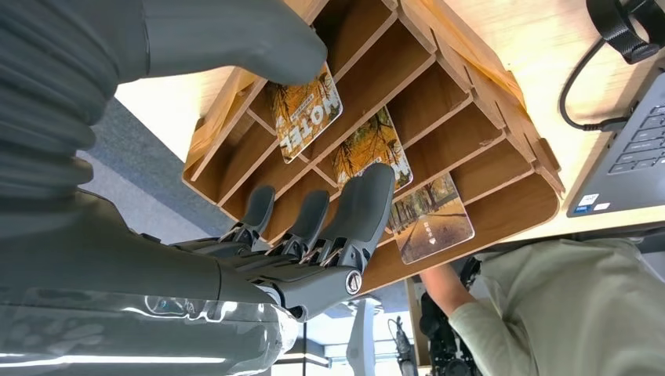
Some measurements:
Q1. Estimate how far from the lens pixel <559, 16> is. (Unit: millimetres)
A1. I'd say 228mm.

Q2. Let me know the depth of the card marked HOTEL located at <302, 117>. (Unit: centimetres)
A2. 18.4cm.

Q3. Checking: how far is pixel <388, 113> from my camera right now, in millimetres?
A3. Its depth is about 189mm.

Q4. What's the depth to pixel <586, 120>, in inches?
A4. About 12.1in.

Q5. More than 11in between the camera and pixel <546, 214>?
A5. no

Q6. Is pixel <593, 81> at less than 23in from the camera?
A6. yes

